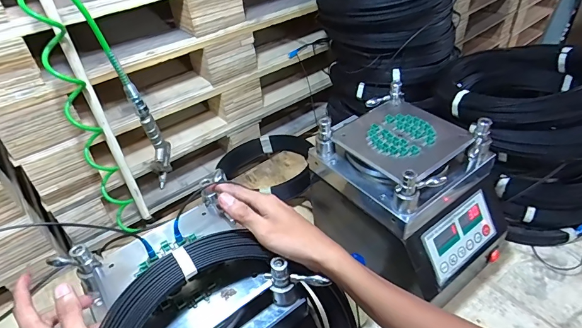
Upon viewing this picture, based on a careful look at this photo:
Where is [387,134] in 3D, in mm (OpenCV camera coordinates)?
(157, -49, 607)

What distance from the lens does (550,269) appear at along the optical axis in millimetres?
706

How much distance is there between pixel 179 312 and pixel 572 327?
0.64 metres

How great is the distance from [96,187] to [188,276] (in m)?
0.57

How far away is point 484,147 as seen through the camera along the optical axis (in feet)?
1.95

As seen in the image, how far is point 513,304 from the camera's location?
665 millimetres

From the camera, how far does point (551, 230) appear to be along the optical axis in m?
0.73

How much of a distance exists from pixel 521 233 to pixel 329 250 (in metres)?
0.54

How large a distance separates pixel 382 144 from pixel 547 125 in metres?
0.30

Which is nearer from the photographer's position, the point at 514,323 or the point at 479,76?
the point at 514,323

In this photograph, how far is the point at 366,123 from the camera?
643 mm

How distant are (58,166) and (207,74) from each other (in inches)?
15.37

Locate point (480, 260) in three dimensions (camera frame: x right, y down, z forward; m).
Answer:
(0.358, 0.181, 0.704)

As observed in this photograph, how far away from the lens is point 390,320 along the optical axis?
0.38 metres

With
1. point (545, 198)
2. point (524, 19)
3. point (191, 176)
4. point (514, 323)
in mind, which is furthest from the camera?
point (524, 19)

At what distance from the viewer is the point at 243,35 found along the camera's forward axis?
0.92 meters

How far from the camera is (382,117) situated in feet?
2.17

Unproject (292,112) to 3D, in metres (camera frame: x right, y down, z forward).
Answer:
(0.005, -0.177, 1.290)

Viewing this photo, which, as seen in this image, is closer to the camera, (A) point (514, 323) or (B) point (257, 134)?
(A) point (514, 323)

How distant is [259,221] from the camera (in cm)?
41.2

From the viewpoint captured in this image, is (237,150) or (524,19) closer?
(237,150)

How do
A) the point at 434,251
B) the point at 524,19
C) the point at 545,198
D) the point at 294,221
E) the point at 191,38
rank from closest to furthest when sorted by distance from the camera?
1. the point at 294,221
2. the point at 434,251
3. the point at 545,198
4. the point at 191,38
5. the point at 524,19

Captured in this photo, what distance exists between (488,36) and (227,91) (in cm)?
141.1
